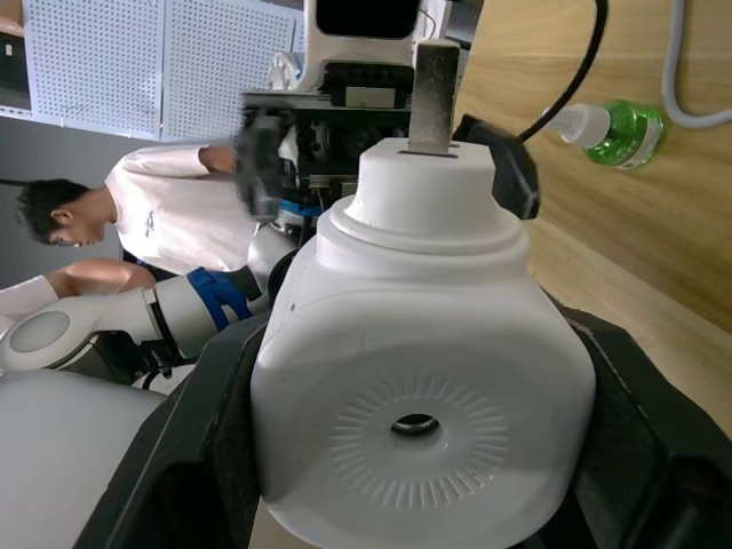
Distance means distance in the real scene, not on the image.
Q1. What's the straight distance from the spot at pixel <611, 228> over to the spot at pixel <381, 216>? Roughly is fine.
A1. About 343 mm.

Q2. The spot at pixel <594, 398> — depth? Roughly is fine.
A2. About 71 mm.

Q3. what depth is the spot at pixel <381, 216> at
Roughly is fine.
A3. About 69 mm.

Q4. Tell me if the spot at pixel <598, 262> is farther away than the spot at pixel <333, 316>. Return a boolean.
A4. True

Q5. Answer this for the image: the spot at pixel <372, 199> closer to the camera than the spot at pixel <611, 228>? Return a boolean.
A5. True

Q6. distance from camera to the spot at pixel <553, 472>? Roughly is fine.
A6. About 75 mm.

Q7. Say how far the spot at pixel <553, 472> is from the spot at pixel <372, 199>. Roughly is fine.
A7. About 55 mm.

